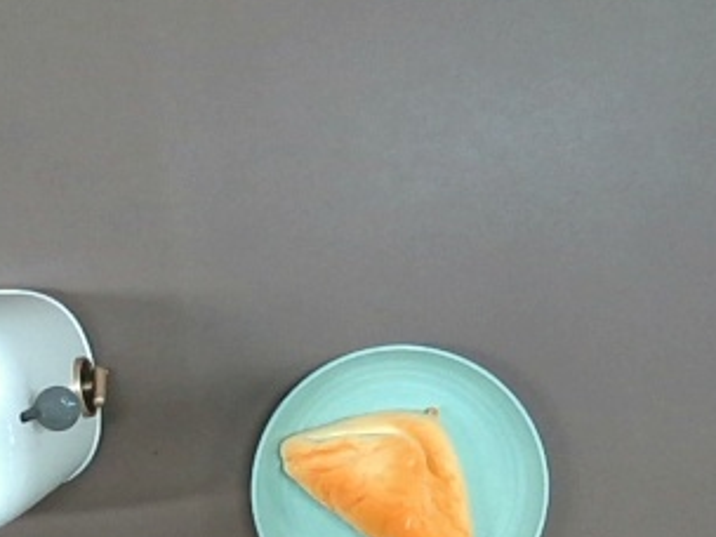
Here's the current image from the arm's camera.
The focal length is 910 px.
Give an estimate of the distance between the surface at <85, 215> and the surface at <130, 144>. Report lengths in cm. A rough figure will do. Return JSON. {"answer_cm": 6}
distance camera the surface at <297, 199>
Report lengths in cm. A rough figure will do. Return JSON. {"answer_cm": 61}
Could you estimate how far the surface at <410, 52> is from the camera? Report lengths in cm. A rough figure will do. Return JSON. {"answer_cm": 61}
